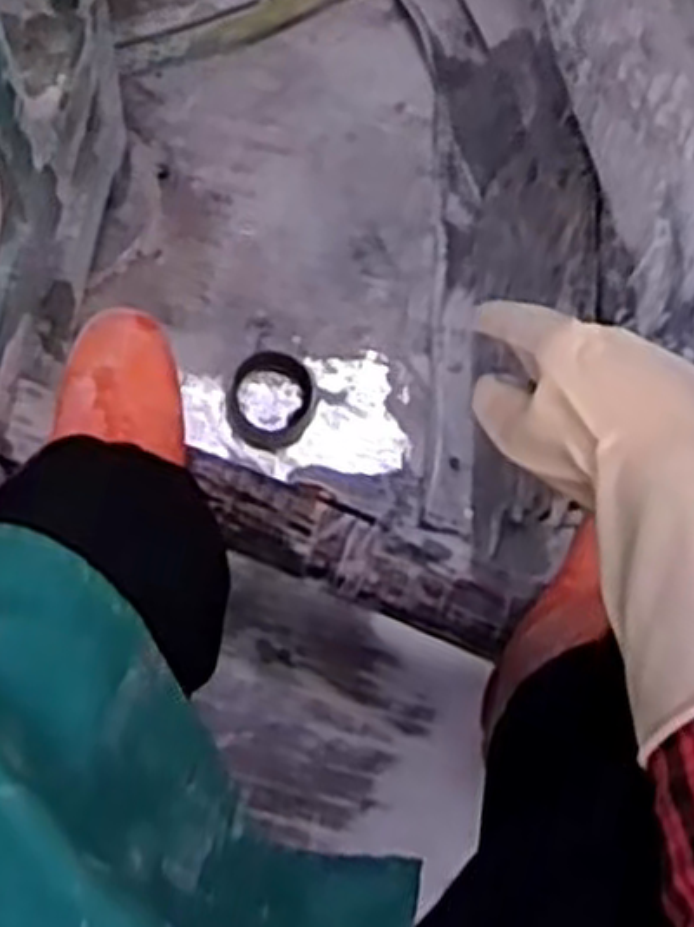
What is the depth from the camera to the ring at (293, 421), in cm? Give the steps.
Edges: (270, 350), (270, 452)
True span parallel to the image plane ≈ 10.3 cm
Span in pixels = 452 - 350 = 102 px
Focal length ≈ 1250 px
Depth = focal length * true span / span in pixels = 1250 * 10.3 / 102 = 126.2 cm
